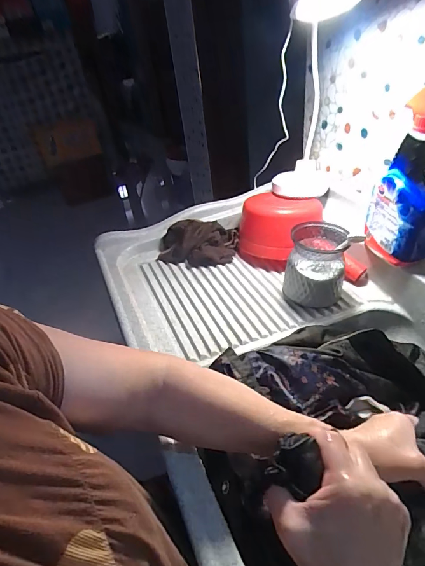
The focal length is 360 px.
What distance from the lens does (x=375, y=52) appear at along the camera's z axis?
1.976 ft

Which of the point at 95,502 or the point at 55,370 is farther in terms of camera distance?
the point at 55,370

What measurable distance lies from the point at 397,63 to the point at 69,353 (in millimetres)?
640

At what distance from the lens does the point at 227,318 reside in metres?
0.636

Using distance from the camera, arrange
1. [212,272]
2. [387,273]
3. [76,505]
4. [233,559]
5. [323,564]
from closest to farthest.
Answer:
1. [76,505]
2. [323,564]
3. [233,559]
4. [387,273]
5. [212,272]

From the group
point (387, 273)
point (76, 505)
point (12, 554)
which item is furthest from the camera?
point (387, 273)

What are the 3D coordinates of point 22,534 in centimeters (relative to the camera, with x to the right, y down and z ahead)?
(-10.1, 13.4, 19.0)

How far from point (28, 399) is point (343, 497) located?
234mm

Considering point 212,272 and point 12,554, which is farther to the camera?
point 212,272

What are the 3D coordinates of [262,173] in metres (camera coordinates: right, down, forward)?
(0.123, -0.268, 0.878)

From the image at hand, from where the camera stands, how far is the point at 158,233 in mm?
813

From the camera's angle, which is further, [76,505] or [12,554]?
[76,505]

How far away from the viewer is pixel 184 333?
620 millimetres

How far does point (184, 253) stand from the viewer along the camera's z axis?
773mm

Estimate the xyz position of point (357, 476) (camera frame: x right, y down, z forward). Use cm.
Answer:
(11.2, 14.9, 27.6)

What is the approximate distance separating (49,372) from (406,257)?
0.562 m

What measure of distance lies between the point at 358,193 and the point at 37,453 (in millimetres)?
765

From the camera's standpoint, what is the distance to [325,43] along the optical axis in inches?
28.52

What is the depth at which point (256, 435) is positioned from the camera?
0.361 meters

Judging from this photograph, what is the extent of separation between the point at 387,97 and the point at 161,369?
1.956 ft

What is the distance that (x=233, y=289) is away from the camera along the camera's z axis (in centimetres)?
70.5

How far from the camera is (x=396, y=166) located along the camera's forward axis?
561 millimetres

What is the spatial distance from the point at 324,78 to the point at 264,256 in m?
0.389
